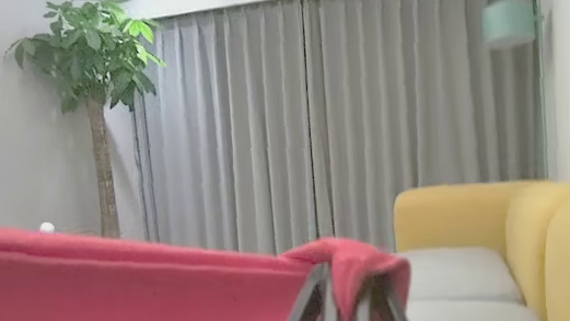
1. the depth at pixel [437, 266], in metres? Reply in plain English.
Pixel [437, 266] sits about 2.10 meters away.
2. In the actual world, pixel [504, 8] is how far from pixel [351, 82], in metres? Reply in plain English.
That's roughly 1.16 meters.
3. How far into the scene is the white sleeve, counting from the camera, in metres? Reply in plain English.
There isn't a white sleeve in this view.
